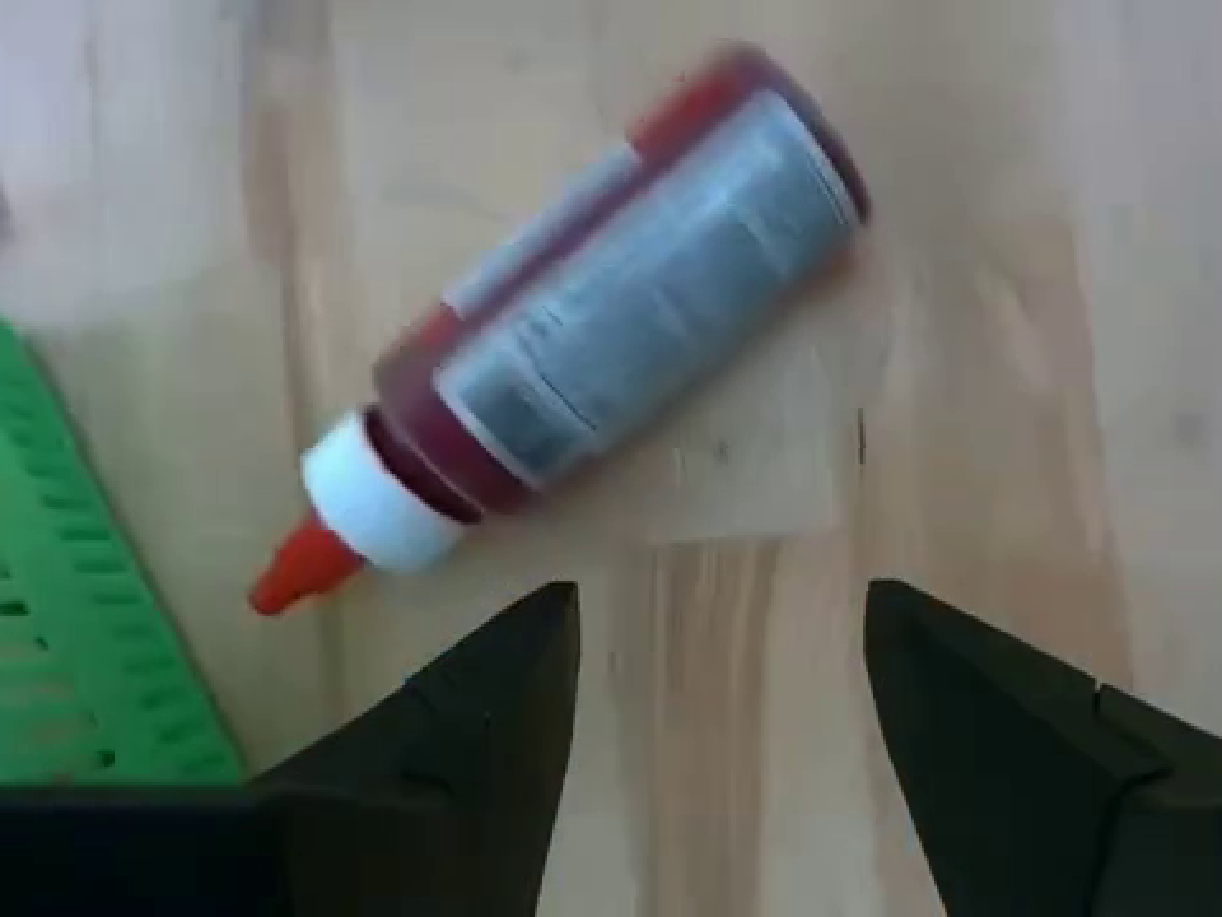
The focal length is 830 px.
Hey, the place where the green basket at column 24, row 627 is: how would the red bottle at column 640, row 278 have to move to get there, in the camera's left/right, up/down and forward/back? -> left 4.0 inches, down 2.1 inches, forward 0.6 inches
quick one: does the green basket at column 24, row 627 move right or left to get to the red nozzle cap at column 314, row 564? -> right
Taking the white cap at column 375, row 513 as reference, does the green basket at column 24, row 627 lie to the right or left of it in the picture? -> left
Down or up: in the picture, where is the red bottle compared with the red nozzle cap at column 314, row 564? -> up
Looking at the gripper camera image, is the red bottle narrower than 0.6 inches? -> no
